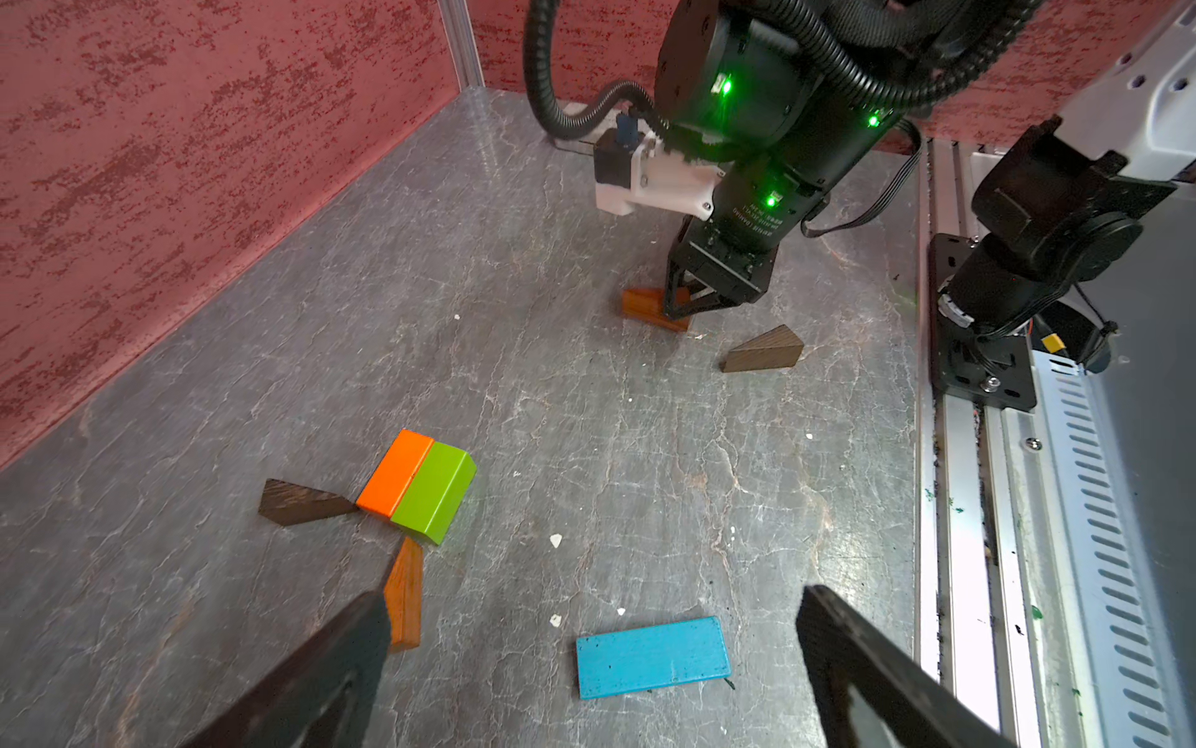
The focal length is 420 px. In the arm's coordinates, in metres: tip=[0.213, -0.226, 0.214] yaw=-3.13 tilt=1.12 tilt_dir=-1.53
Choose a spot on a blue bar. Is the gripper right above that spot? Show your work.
Blue bar: at (633, 661)
Where the gripper would land: (614, 673)
Offset right in the picture ≈ 0.011 m
Offset up in the picture ≈ 0.006 m
Picture right, in the arm's axes = (cos(yaw), sin(yaw)) = (cos(-3.13), sin(-3.13)) = (-1.000, -0.012)
Picture up, in the arm's axes = (-sin(yaw), cos(yaw)) = (0.012, -1.000)
Move = offset right · picture right + offset up · picture up = 0.011 · (-1.000, -0.012) + 0.006 · (0.012, -1.000) = (-0.011, -0.006) m
Goal = tip + move = (0.213, -0.226) + (-0.011, -0.006) = (0.202, -0.232) m
Length of the move = √((-0.011)² + (-0.006)²) = 0.013 m
Lined up (within 0.02 m)? 0.013 < 0.02, so yes
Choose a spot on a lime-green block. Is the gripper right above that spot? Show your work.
Lime-green block: at (425, 512)
Where the gripper would land: (614, 673)
Offset right in the picture ≈ -0.128 m
Offset up in the picture ≈ 0.086 m
Picture right, in the arm's axes = (cos(yaw), sin(yaw)) = (cos(-3.13), sin(-3.13)) = (-1.000, -0.012)
Picture up, in the arm's axes = (-sin(yaw), cos(yaw)) = (0.012, -1.000)
Move = offset right · picture right + offset up · picture up = -0.128 · (-1.000, -0.012) + 0.086 · (0.012, -1.000) = (0.129, -0.084) m
Goal = tip + move = (0.213, -0.226) + (0.129, -0.084) = (0.342, -0.310) m
Length of the move = √(0.129² + (-0.084)²) = 0.154 m
Lined up (within 0.02 m)? 0.154 ≥ 0.02, so no
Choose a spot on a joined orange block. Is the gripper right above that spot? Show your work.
Joined orange block: at (388, 484)
Where the gripper would land: (614, 673)
Offset right in the picture ≈ -0.161 m
Offset up in the picture ≈ 0.107 m
Picture right, in the arm's axes = (cos(yaw), sin(yaw)) = (cos(-3.13), sin(-3.13)) = (-1.000, -0.012)
Picture up, in the arm's axes = (-sin(yaw), cos(yaw)) = (0.012, -1.000)
Move = offset right · picture right + offset up · picture up = -0.161 · (-1.000, -0.012) + 0.107 · (0.012, -1.000) = (0.162, -0.105) m
Goal = tip + move = (0.213, -0.226) + (0.162, -0.105) = (0.375, -0.331) m
Length of the move = √(0.162² + (-0.105)²) = 0.193 m
Lined up (within 0.02 m)? 0.193 ≥ 0.02, so no
